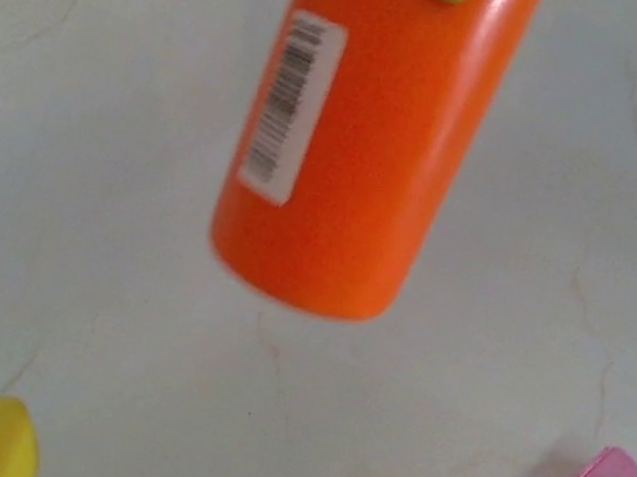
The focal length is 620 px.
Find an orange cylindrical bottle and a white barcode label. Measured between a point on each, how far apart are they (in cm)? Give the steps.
Orange cylindrical bottle: pixel (384, 71), depth ≈ 12.3 cm
White barcode label: pixel (313, 43), depth ≈ 12.8 cm
Gap in the image plane ≈ 1.6 cm
Depth gap = 12.8 - 12.3 = 0.5 cm
Total distance = √(gap in the image plane² + depth gap²) = √(1.6² + 0.5²) = 1.7 cm
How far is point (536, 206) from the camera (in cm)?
36.6
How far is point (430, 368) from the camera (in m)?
0.291
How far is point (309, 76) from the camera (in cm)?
12.9
